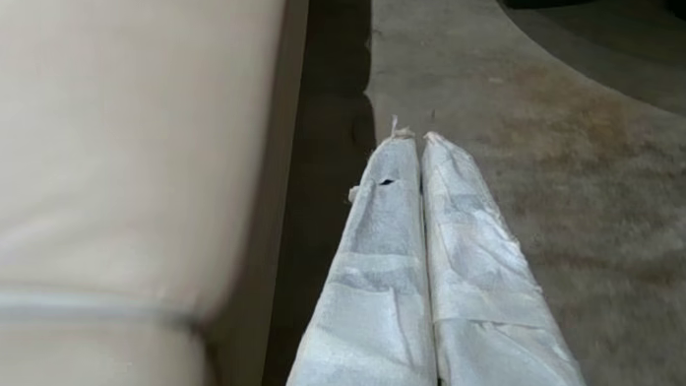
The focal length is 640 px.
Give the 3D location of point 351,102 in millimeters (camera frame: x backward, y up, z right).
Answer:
(-1170, 165, 16)

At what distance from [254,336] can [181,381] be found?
0.14 metres

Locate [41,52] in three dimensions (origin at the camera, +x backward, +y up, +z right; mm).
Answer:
(-530, 116, -250)

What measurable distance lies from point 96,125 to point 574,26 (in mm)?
1155

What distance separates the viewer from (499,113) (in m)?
1.16

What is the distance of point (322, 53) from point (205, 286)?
0.95 meters

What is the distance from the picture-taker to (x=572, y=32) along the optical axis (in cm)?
133.6

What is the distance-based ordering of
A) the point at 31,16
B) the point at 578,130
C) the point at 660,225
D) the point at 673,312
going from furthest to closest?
the point at 578,130 > the point at 660,225 > the point at 673,312 > the point at 31,16

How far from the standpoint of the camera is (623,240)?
0.95m

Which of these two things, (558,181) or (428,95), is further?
(428,95)

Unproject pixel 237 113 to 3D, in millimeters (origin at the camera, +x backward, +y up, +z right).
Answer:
(-494, 61, -82)

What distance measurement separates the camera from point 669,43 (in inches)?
51.58

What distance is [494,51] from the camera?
1.28 m

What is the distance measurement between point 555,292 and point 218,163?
0.60m

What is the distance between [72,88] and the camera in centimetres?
50.0

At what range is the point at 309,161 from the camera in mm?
1063

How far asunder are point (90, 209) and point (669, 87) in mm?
1145

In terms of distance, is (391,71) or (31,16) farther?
(391,71)

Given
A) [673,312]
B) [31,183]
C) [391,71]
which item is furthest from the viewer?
[391,71]

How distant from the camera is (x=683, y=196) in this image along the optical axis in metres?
1.02

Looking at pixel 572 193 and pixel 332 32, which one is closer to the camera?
pixel 572 193

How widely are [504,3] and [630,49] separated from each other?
0.948ft

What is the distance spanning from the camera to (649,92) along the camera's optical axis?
119.7cm
